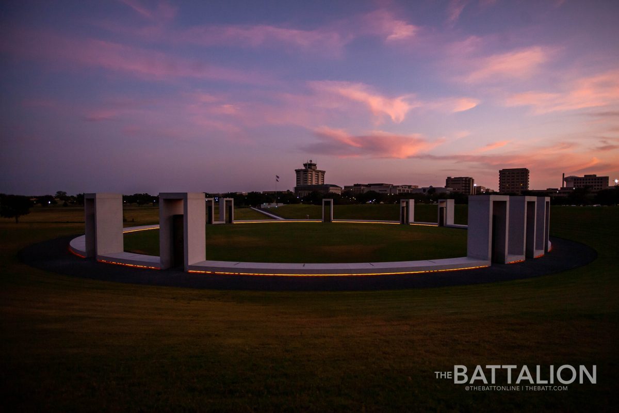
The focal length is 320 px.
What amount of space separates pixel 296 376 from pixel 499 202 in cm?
1393

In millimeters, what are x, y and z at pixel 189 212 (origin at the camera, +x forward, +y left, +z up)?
(12469, 4724, -254)

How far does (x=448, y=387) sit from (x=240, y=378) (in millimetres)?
2453

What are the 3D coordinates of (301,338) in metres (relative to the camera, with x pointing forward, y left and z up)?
(5.14, 0.13, -2.14)

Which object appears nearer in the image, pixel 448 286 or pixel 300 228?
pixel 448 286

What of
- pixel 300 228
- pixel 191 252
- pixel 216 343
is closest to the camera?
pixel 216 343

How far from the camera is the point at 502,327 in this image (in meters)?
5.43

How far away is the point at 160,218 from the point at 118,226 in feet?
14.2

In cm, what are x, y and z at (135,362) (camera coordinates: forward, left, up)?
(416, 229, -204)

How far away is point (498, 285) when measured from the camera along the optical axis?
33.0 ft

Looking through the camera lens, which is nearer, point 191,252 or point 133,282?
point 133,282

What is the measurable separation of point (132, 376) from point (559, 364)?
5.39 metres

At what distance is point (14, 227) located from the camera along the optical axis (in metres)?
29.7

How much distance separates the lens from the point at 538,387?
3709 millimetres

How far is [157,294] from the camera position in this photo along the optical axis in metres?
8.86

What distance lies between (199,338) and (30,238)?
79.2 feet

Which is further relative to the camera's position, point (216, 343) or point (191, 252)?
point (191, 252)

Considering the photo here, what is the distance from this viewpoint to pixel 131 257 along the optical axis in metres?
14.0

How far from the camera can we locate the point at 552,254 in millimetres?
16422

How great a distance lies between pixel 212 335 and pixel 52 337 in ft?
7.73

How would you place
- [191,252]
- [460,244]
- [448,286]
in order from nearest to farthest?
1. [448,286]
2. [191,252]
3. [460,244]

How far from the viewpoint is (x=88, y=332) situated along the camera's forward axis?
206 inches

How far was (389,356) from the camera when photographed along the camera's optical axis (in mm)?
4406
